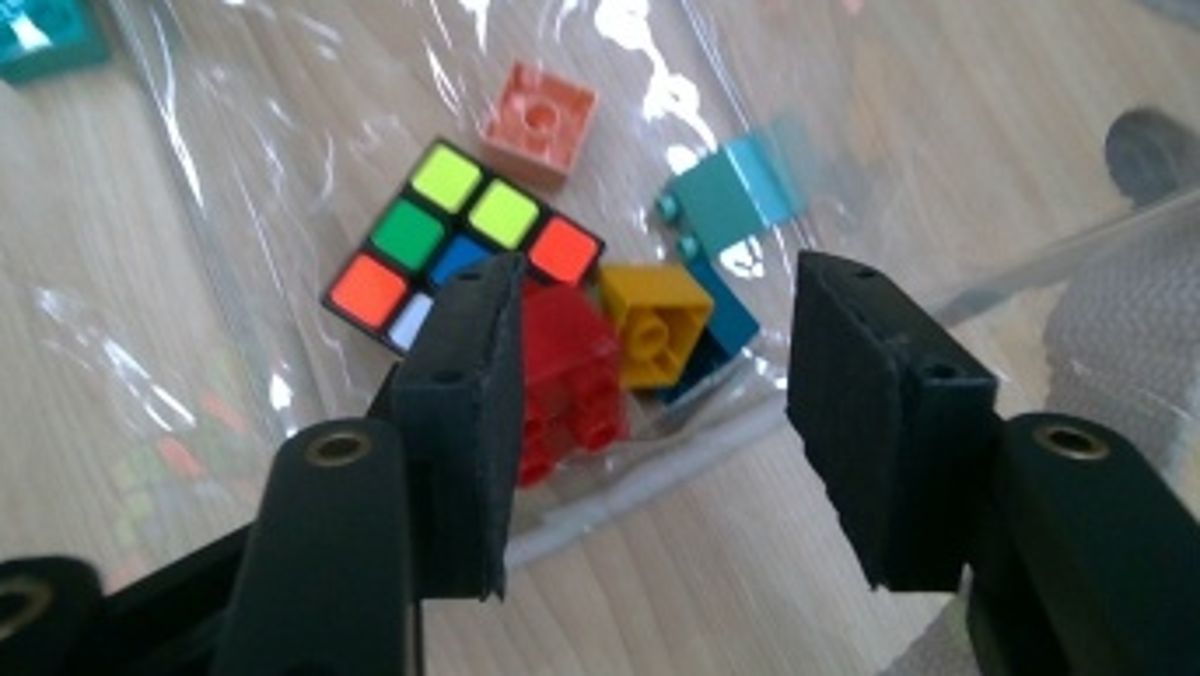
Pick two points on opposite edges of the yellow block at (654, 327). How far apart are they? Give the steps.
Physical span: about 3.6 cm
Edge pixels: (654, 264), (654, 387)
Span in the image = 387 - 264 = 123 px
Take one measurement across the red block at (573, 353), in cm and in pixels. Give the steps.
Physical span: about 4.2 cm
Edge pixels: (571, 454), (575, 286)
Span in the image = sqrt((575 - 571)^2 + (454 - 286)^2) = 168 px
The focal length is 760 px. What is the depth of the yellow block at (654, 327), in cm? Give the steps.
Depth = focal length * physical span / span in the image = 760 * 3.6 / 123 = 22.2 cm
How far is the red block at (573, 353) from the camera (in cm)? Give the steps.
Depth = focal length * physical span / span in the image = 760 * 4.2 / 168 = 19.0 cm
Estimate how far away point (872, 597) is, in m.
0.256
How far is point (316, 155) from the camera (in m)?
0.258
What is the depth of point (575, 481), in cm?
24.6
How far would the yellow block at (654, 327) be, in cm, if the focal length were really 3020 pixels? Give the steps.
Depth = focal length * physical span / span in the image = 3020 * 3.6 / 123 = 88.4 cm
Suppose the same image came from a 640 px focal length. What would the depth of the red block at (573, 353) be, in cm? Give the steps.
Depth = focal length * physical span / span in the image = 640 * 4.2 / 168 = 16.0 cm
